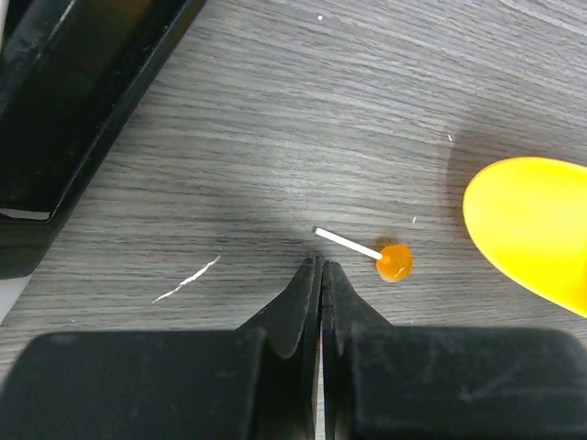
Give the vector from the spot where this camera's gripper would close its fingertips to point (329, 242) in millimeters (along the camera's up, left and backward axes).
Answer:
(10, -4, -2)

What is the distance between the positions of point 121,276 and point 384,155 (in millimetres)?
99

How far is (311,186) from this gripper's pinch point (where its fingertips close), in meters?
0.032

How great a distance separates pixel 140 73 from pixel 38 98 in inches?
0.78

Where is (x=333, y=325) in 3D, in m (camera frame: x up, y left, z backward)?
(-0.023, -0.009, -0.085)

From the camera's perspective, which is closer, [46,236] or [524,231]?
[46,236]

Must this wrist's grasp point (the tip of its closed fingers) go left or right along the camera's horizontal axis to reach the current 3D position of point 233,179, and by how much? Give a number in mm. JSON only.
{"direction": "left", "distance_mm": 29}

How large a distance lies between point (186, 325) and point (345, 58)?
0.107 metres

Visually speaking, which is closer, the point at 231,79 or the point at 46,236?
the point at 46,236

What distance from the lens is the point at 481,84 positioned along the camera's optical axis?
0.499 ft

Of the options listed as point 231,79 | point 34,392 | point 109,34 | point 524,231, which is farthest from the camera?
point 524,231

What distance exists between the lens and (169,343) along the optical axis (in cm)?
3.5

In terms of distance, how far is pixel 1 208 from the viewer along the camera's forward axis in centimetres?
7.7

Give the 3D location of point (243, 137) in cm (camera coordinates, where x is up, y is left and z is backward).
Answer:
(2.6, 1.6, -12.8)

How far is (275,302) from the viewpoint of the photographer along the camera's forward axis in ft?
0.338

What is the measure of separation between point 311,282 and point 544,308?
16.9 centimetres

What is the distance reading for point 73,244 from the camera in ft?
0.398

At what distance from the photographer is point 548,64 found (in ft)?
0.527

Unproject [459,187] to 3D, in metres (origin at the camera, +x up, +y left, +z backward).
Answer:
(0.014, -0.071, -0.164)

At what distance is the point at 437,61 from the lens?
0.142 meters

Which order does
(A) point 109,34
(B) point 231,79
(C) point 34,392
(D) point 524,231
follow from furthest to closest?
(D) point 524,231 > (B) point 231,79 > (A) point 109,34 > (C) point 34,392

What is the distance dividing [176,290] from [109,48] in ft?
0.268

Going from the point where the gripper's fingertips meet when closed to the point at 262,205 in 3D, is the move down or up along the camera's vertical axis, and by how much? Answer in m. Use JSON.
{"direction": "up", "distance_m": 0.024}

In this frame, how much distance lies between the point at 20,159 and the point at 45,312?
0.068 metres

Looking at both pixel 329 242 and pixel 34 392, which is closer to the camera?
pixel 34 392

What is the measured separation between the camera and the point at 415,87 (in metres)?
0.143

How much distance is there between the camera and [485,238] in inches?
5.63
